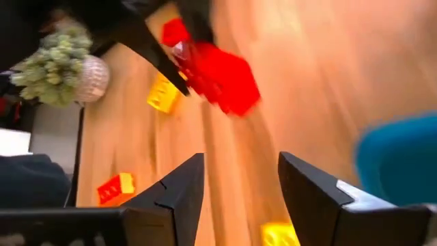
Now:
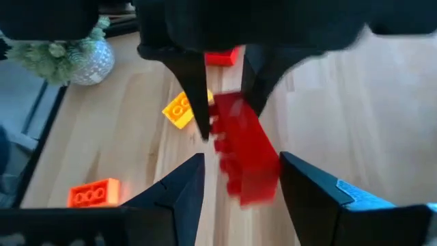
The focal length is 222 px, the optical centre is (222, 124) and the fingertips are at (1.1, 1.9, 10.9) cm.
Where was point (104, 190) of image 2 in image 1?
[119, 184]
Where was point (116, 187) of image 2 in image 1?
[129, 179]
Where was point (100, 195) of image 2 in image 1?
[117, 189]
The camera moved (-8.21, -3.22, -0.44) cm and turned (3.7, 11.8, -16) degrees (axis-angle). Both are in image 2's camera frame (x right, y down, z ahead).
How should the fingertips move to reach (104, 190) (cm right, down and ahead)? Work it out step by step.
Match in image 1: (119, 184)
Lens distortion: small
Without the rotation = (119, 184) rotated by (-3.7, -11.8, 16) degrees = (37, 166)
Disparity in x = 37 - 104 = -67 px
Pixels from centre = 37 - 222 = -185 px
Depth = (focal length * move right - pixels from centre * move ahead) / disparity = (222 * (-8.21) - (-185) * (-0.44)) / (-67) = (-1822.62 - 81.4) / (-67) = -1904.02 / (-67) = 28.4 cm
Right of the camera ~ -15.2 cm
Down from the camera ~ 8.6 cm
Offset = (right, down, depth) - fingertips = (-15.2, 8.6, 28.4) - (1.1, 1.9, 10.9) = (-16.3, 6.7, 17.5) cm
Would closing now pinch that exact spot? no
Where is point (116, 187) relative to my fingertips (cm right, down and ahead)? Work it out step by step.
Match in image 1: (129, 179)
Lens distortion: small
Without the rotation = (129, 179) rotated by (-3.7, -11.8, 16) degrees = (52, 163)
Disparity in x = 52 - 116 = -64 px
Pixels from centre = 52 - 222 = -170 px
Depth = (focal length * move right - pixels from centre * move ahead) / disparity = (222 * (-8.21) - (-170) * (-0.44)) / (-64) = (-1822.62 - 74.8) / (-64) = -1897.42 / (-64) = 29.6 cm
Right of the camera ~ -14.2 cm
Down from the camera ~ 8.5 cm
Offset = (right, down, depth) - fingertips = (-14.2, 8.5, 29.6) - (1.1, 1.9, 10.9) = (-15.3, 6.6, 18.7) cm
Would closing now pinch that exact spot? no
